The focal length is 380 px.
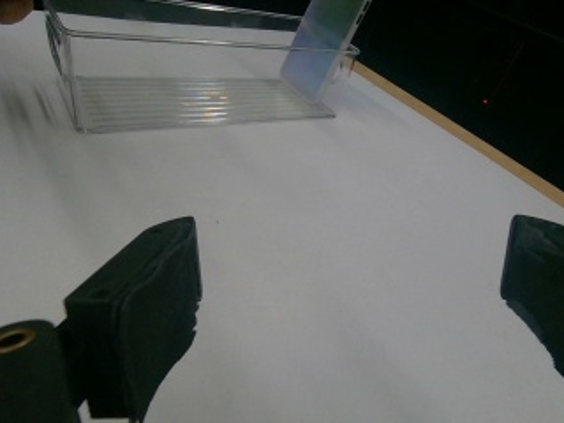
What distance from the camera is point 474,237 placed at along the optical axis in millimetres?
300

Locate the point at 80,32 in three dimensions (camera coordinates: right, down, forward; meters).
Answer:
(-0.127, -0.114, 0.254)

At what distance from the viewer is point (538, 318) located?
77 mm

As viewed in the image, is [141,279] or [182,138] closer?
[141,279]

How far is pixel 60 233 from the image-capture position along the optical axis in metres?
0.220

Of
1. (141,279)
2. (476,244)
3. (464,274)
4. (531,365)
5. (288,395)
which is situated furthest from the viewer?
(476,244)

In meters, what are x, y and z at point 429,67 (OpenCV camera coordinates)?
(0.628, -0.613, 1.576)

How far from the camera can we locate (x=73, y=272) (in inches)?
7.97

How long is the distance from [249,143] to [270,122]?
51 millimetres

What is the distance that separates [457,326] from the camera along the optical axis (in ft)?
0.732

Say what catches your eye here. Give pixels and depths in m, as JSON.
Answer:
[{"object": "tray", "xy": [192, 97], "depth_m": 0.372}]

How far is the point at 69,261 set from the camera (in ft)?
0.677

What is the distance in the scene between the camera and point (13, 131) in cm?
28.0

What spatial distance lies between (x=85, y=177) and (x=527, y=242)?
0.838ft

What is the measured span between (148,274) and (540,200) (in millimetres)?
426

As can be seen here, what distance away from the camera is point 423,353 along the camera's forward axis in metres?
0.204

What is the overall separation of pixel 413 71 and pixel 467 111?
41.7 cm
